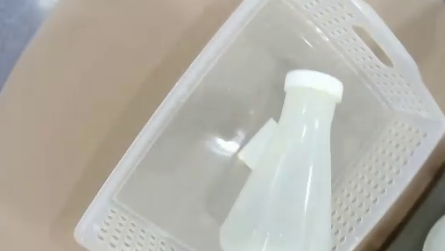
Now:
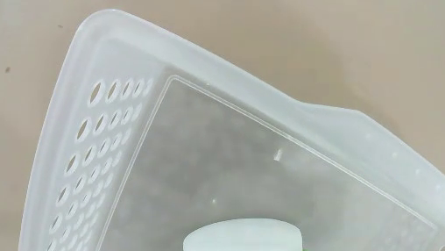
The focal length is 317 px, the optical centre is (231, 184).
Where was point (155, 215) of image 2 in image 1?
[244, 72]
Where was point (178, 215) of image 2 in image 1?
[257, 73]
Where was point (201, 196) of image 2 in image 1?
[271, 64]
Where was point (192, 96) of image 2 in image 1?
[273, 13]
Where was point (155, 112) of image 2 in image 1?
[254, 17]
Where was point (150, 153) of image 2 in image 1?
[248, 37]
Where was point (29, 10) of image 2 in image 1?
out of view
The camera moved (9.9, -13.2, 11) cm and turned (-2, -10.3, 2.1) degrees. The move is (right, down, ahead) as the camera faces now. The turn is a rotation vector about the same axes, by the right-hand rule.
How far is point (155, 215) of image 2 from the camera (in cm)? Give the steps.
Same point in image 1: (244, 72)
Lens distortion: too large to triangulate
Depth ~ 16.3 cm
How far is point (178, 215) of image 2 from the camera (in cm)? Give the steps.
Same point in image 1: (257, 73)
Lens distortion: too large to triangulate
Depth ~ 16.3 cm
